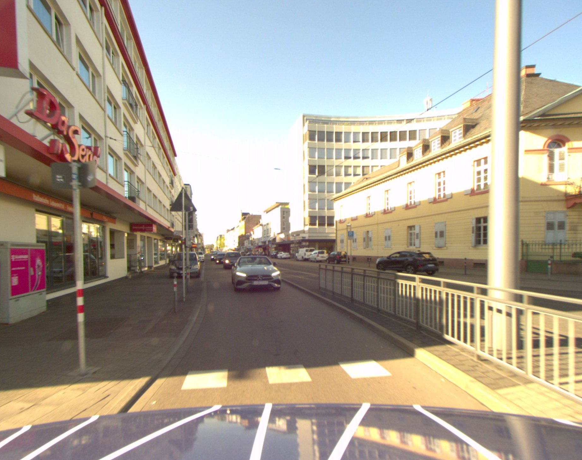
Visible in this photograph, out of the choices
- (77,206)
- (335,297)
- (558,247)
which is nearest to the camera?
(335,297)

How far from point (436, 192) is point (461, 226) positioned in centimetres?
385

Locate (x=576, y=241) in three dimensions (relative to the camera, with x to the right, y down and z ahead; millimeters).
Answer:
(16747, 776, 18464)

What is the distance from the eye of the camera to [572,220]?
730 inches

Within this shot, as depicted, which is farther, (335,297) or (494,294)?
(335,297)

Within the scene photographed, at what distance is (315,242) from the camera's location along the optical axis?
6289 cm

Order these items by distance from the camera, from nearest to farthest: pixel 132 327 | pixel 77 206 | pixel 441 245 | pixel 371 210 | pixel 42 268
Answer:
pixel 132 327
pixel 42 268
pixel 77 206
pixel 441 245
pixel 371 210

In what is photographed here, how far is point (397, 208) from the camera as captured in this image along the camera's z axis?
98.5 feet

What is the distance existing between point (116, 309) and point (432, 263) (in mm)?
15591

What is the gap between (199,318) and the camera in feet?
23.4

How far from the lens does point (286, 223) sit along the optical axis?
7537cm

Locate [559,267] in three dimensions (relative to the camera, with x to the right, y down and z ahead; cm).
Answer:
(1431, 211, 1654)

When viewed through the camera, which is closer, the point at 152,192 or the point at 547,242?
the point at 547,242

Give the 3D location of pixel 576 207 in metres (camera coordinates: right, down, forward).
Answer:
(16.33, -1.16, 18.22)

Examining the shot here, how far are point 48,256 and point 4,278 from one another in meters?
2.95

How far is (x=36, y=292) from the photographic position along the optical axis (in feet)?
21.0

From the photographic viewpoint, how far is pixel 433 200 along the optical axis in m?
25.4

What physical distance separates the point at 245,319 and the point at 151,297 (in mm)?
4930

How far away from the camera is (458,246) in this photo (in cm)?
2279

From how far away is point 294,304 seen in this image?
9.01 metres

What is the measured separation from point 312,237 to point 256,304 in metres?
46.9

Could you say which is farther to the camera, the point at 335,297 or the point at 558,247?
the point at 558,247

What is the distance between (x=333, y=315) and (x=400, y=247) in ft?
78.3
